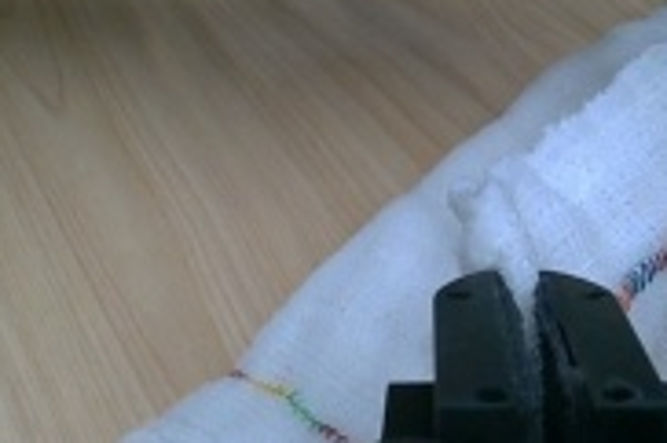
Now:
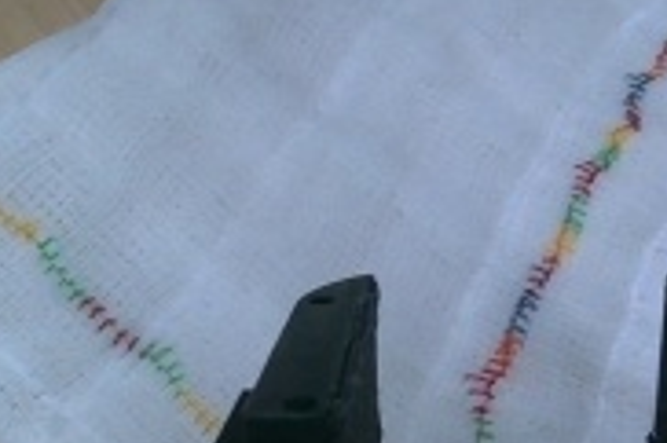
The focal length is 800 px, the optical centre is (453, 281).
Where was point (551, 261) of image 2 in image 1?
out of view
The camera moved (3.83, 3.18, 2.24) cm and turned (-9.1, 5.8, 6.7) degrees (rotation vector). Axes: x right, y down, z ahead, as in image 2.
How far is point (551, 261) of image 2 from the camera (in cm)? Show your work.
Same point in image 1: out of view, so can't triangulate
Depth ≈ 16.9 cm
